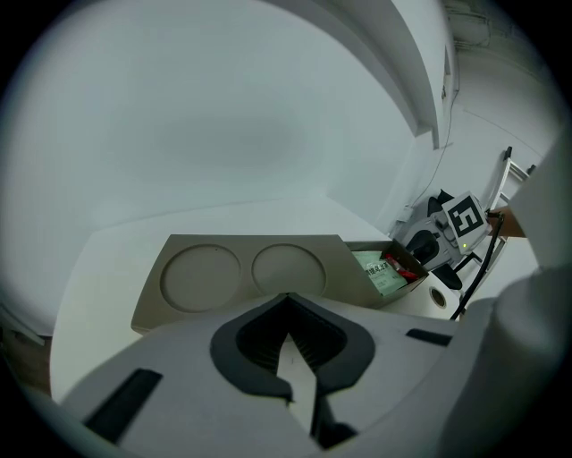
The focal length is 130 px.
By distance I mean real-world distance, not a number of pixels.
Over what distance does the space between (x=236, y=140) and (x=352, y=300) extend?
0.374 metres

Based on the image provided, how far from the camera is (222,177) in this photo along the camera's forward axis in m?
0.313

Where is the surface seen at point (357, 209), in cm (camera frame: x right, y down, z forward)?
(45.0, -12.3, 78.2)

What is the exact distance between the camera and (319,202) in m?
0.485

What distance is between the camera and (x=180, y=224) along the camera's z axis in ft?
0.843

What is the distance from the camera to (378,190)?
0.798 metres

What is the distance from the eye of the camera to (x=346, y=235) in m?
0.340

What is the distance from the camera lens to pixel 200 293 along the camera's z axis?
3.92 inches

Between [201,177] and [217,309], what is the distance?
30.9cm

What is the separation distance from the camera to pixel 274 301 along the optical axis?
0.300ft

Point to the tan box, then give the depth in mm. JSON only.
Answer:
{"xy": [241, 273], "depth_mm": 127}

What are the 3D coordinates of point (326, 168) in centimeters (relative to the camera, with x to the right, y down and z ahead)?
(15.3, -23.0, 47.3)

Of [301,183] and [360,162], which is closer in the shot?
[301,183]

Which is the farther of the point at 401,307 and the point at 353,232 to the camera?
the point at 353,232

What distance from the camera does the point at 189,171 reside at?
26.0 cm

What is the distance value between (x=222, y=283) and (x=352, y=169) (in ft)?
2.140

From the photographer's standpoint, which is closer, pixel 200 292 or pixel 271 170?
pixel 200 292

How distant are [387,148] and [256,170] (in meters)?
0.763
